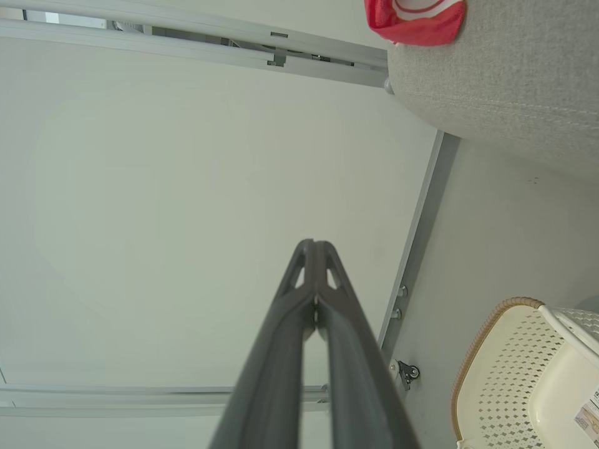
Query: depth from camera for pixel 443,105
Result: 309 mm
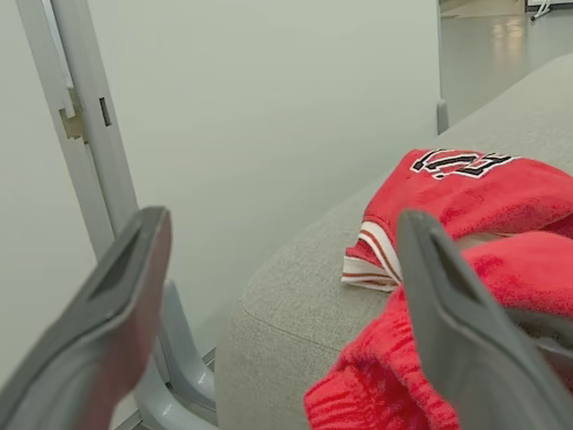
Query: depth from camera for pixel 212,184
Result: 827 mm
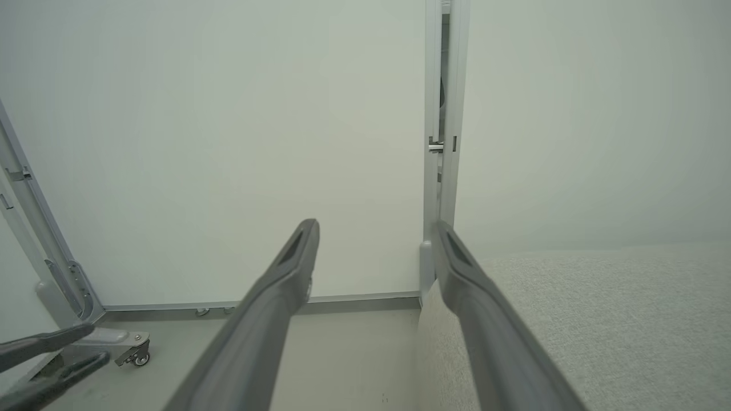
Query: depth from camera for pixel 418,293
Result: 770 mm
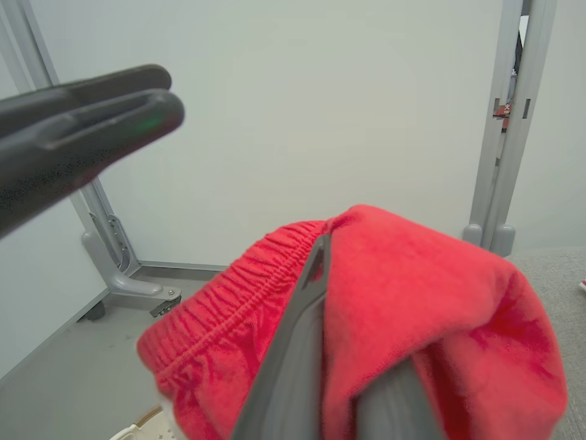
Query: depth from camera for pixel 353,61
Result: 545 mm
